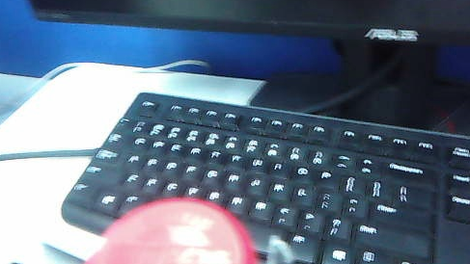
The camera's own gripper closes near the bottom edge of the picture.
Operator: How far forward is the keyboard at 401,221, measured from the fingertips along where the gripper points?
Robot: 15.4 centimeters forward.
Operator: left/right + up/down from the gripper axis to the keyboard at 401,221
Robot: 12.6 centimeters right and 16.2 centimeters down.
